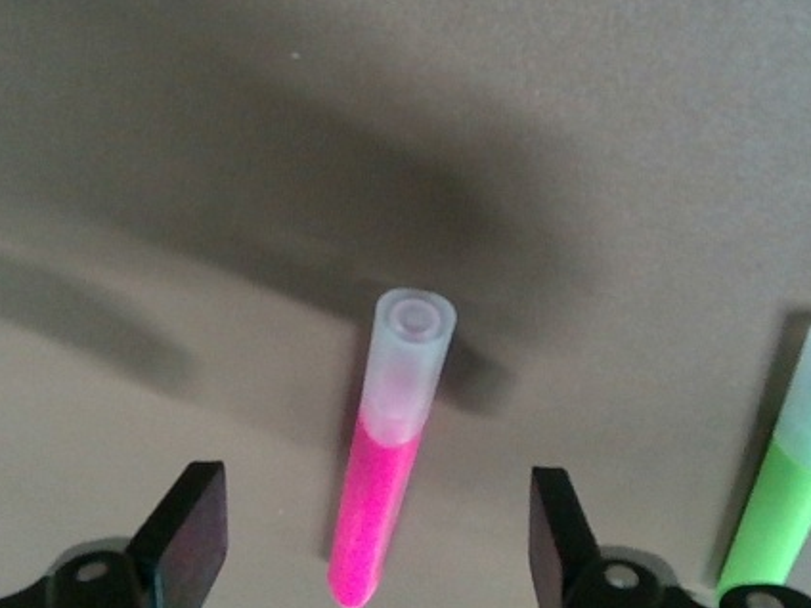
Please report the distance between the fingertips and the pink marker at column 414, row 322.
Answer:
0.053 m
